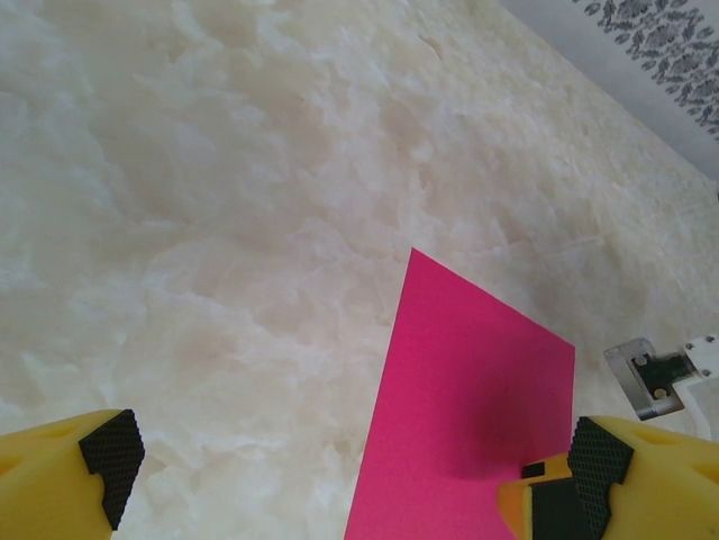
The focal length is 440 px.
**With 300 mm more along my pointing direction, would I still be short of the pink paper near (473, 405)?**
No

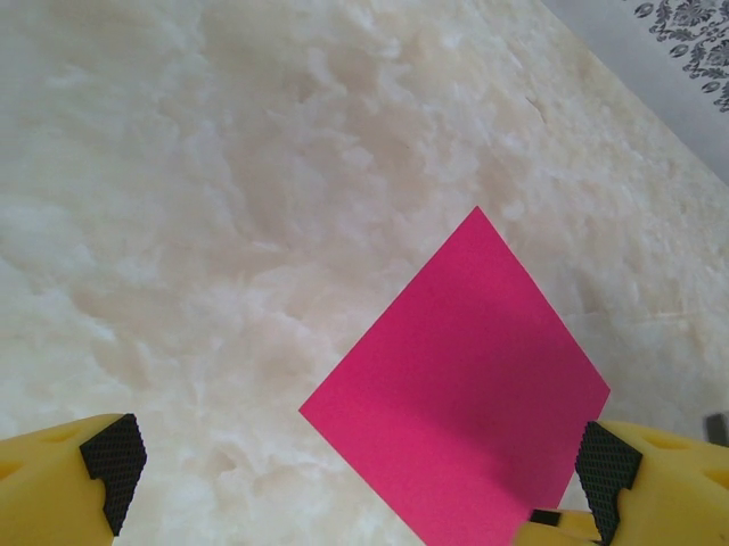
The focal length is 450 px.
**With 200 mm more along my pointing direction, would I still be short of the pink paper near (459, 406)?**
No

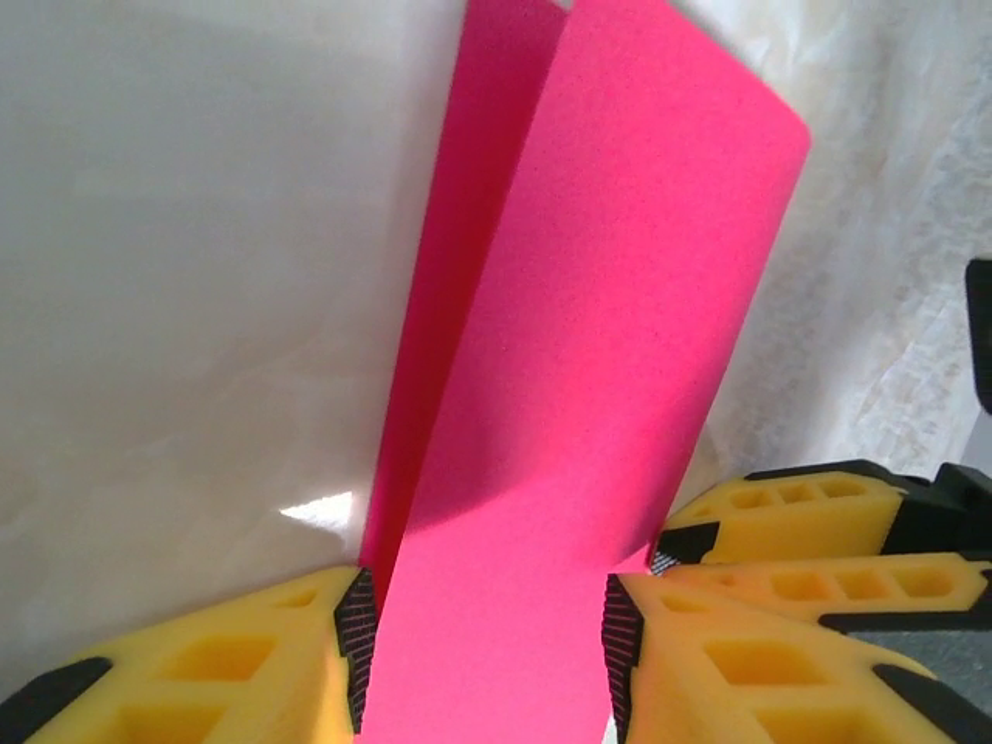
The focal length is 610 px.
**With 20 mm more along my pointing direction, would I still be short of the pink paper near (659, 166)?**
Yes

